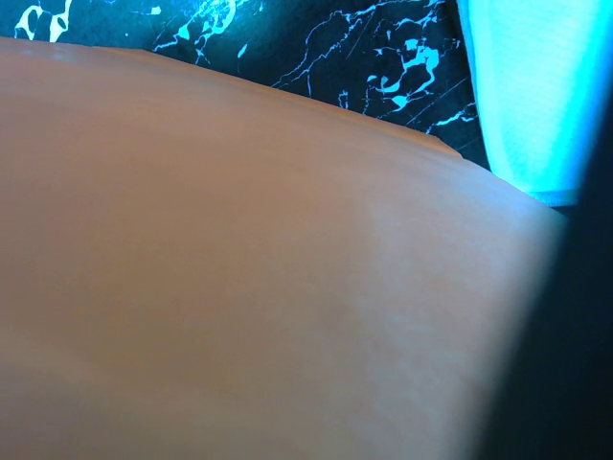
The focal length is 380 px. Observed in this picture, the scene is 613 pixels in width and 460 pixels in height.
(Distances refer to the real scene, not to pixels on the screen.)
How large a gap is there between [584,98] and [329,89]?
0.15 metres

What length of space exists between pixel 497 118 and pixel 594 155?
0.199 feet

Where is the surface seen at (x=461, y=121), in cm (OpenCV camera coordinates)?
(10.1, -7.5, 24.9)

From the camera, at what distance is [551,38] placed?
205 millimetres

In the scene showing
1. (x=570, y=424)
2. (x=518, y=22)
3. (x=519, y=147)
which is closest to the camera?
(x=570, y=424)

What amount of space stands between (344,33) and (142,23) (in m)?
0.13

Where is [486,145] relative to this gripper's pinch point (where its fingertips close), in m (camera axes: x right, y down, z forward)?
(0.116, -0.077, 0.093)

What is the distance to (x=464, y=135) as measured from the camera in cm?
25.2

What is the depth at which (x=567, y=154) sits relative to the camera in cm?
22.7

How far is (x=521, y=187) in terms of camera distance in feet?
0.80

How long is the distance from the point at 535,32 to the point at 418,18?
0.217ft

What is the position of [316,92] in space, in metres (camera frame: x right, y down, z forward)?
(0.004, -0.094, 0.250)

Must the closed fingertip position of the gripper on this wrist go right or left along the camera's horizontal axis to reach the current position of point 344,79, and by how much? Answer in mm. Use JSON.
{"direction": "right", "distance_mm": 24}

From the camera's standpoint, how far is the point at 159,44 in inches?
9.66

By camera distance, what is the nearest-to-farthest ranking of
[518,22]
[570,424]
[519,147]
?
[570,424] → [518,22] → [519,147]

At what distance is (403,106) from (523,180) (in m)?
0.09

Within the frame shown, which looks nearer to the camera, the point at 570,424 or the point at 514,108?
the point at 570,424

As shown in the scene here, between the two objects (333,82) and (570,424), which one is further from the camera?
(333,82)

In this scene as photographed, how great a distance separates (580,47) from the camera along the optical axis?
0.20 m

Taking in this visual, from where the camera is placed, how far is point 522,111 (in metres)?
0.22

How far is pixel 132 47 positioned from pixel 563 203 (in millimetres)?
300

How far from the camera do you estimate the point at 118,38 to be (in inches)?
9.68

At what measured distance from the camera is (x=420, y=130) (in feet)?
0.82

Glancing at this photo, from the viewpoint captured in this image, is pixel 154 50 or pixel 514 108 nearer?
pixel 514 108

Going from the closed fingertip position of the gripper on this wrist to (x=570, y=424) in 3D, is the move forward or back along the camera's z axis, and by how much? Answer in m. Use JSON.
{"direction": "back", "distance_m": 0.119}

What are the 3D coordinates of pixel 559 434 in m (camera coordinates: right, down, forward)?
(0.020, 0.016, 0.029)

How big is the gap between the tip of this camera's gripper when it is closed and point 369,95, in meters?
0.15
